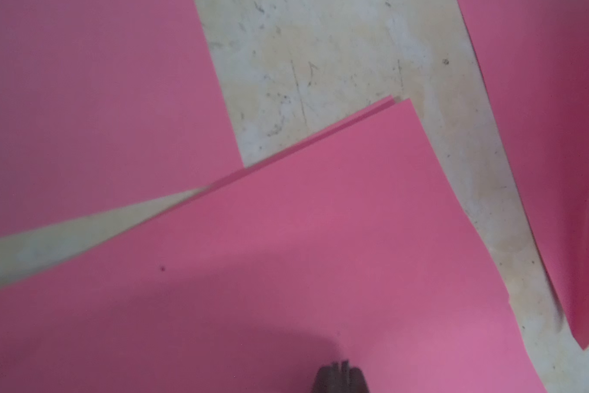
[request] How much reach is still needed along the approach axis to get level with the half-folded pink sheet at pixel (579, 114) (centimetres)? Leave out the unit.
[reply] 10.4
[request] How much reach is still needed along the approach axis to get level with the folded pink paper at pixel (310, 250) (centimetres)? Leave out the unit.
[reply] 1.3
[request] side-to-side offset of the half-folded pink sheet at pixel (579, 114) from fingertips
In centimetres, please.
[reply] right: 14.1
[request] need to line up on the folded pink paper at pixel (310, 250), how much each way
In centimetres, please.
[reply] left: 0.5, then up: 3.5
